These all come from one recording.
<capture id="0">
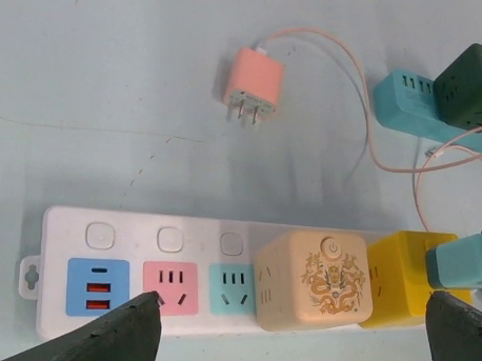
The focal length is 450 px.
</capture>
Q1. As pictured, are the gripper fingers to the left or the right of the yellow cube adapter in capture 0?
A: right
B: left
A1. B: left

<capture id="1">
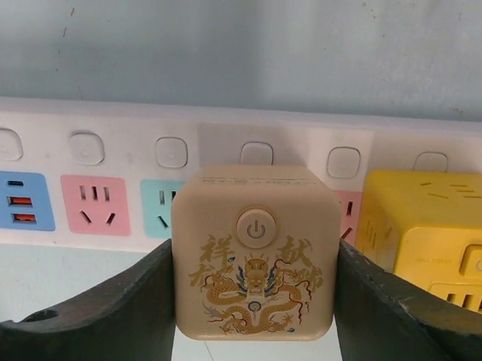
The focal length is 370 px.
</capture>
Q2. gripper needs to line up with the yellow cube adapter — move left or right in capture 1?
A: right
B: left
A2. A: right

